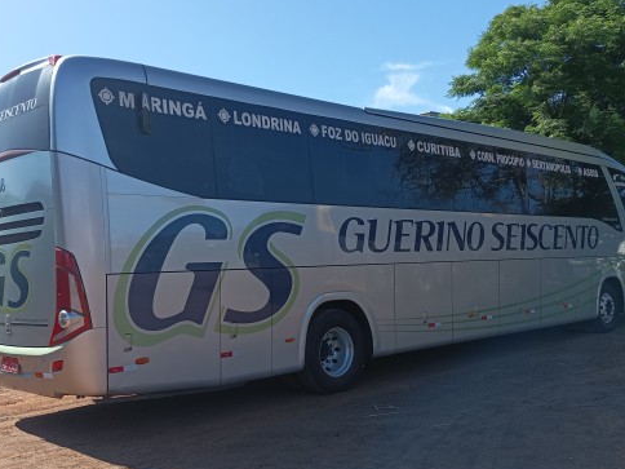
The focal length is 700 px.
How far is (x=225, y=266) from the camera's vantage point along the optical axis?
763cm

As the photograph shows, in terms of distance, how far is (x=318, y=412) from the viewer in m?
8.02

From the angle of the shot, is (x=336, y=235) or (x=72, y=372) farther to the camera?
(x=336, y=235)

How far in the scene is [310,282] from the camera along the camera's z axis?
8555 millimetres

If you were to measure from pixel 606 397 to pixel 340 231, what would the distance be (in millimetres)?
3733

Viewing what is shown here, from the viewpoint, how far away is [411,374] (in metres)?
10.4

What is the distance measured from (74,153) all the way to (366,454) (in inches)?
153

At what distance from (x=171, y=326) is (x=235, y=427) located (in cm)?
134

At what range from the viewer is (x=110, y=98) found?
6.92 metres

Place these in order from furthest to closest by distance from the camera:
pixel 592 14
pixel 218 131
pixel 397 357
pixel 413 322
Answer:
pixel 592 14 → pixel 397 357 → pixel 413 322 → pixel 218 131

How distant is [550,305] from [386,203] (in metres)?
4.65

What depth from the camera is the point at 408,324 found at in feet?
32.2

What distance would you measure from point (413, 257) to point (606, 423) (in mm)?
3508

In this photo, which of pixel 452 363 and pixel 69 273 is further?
pixel 452 363

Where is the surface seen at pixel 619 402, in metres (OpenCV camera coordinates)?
(3.52, 1.92, 8.10)

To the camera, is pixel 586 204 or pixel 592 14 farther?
pixel 592 14

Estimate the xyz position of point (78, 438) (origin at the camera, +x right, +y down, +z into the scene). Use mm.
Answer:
(-2386, 2076, 7231)

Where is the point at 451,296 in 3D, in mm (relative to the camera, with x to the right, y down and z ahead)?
(2069, 922, 10505)

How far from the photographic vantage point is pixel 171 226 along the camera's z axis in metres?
7.18

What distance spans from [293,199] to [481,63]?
11.7 metres

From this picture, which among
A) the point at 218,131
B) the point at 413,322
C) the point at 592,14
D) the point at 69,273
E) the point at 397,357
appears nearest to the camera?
the point at 69,273

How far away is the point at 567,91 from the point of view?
16.9 m

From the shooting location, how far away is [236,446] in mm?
6795
